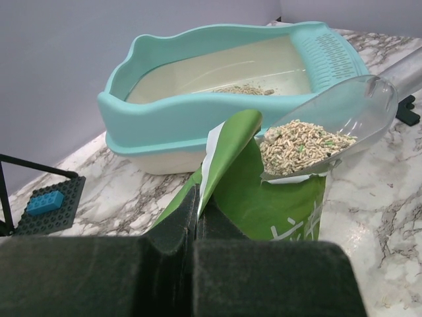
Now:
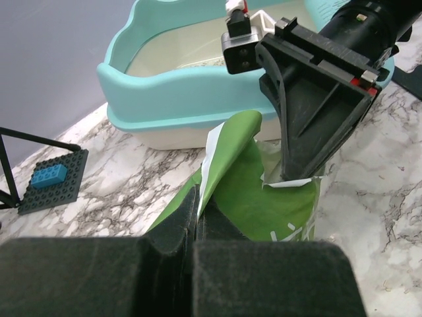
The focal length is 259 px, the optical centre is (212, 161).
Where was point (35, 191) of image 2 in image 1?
[30, 218]
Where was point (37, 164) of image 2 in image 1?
[34, 191]
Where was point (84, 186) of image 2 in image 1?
[80, 212]
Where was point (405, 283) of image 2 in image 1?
[404, 299]
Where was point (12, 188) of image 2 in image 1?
[8, 216]
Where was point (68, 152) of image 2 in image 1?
[65, 179]
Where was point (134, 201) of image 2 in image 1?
[130, 225]
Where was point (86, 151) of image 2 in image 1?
[84, 178]
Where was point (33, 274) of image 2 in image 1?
on the gripper
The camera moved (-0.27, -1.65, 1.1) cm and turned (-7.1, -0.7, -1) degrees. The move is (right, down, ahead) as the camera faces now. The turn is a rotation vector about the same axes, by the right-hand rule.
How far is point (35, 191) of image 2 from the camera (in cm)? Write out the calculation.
Match in image 1: (30, 218)
Lens distortion: small
Corrected for the turn = (30, 218) rotated by (7.1, 0.7, 1) degrees = (37, 182)
Parallax in y = 182 - 191 = -9 px, too small to triangulate
Estimated depth ≈ 52.8 cm
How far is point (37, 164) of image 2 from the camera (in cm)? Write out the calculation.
Match in image 1: (34, 191)
Lens distortion: small
Corrected for the turn = (34, 191) rotated by (7.1, 0.7, 1) degrees = (39, 156)
Parallax in y = 156 - 164 = -8 px, too small to triangulate
Estimated depth ≈ 57.5 cm
